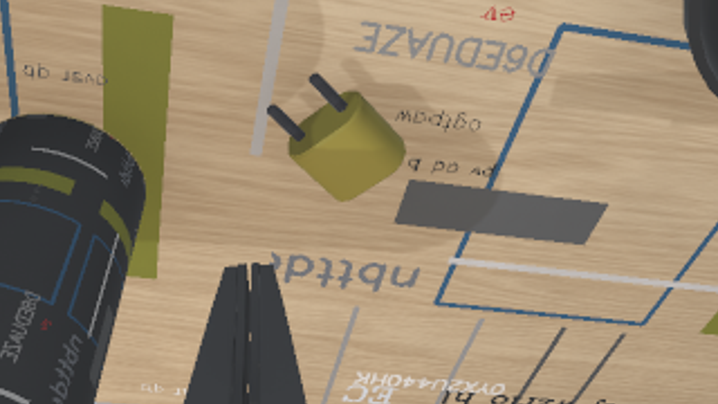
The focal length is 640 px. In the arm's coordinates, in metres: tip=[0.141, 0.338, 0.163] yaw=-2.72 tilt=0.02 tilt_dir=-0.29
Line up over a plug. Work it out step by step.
Plug: pixel (342, 142)
Where the gripper would land: (259, 83)
Offset right in the picture ~ 0.028 m
Offset up in the picture ~ -0.011 m
Picture right, in the arm's axes = (cos(yaw), sin(yaw)) = (cos(-2.72), sin(-2.72)) = (-0.912, -0.409)
Picture up, in the arm's axes = (-sin(yaw), cos(yaw)) = (0.409, -0.912)
Move = offset right * picture right + offset up * picture up = 0.028 * (-0.912, -0.409) + (-0.011) * (0.409, -0.912) = (-0.030, -0.001) m
Target = tip + move = (0.141, 0.338) + (-0.030, -0.001) = (0.111, 0.337) m
Distance to move = sqrt((-0.030)**2 + (-0.001)**2) = 0.030 m
Lined up to begin with (within 0.02 m)? 0.030 >= 0.02, so no
